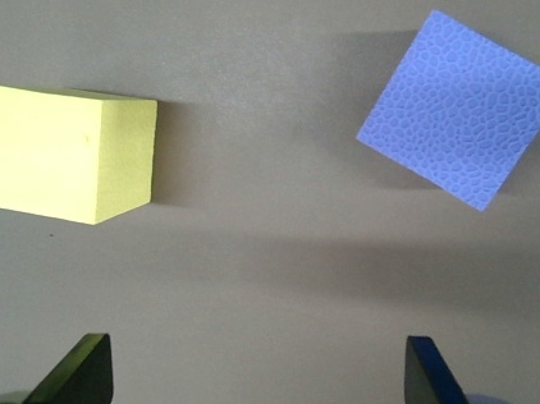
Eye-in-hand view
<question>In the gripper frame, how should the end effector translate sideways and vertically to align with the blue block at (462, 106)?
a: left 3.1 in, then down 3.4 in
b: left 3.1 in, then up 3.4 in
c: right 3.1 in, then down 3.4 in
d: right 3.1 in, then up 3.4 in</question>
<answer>d: right 3.1 in, then up 3.4 in</answer>
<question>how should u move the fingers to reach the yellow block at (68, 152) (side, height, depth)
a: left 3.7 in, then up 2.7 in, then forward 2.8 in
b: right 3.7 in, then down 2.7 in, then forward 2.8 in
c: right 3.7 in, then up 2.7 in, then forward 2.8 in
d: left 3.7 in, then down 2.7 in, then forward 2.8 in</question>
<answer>a: left 3.7 in, then up 2.7 in, then forward 2.8 in</answer>
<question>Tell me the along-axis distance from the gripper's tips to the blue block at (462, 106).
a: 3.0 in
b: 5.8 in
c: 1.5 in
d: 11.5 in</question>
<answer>c: 1.5 in</answer>
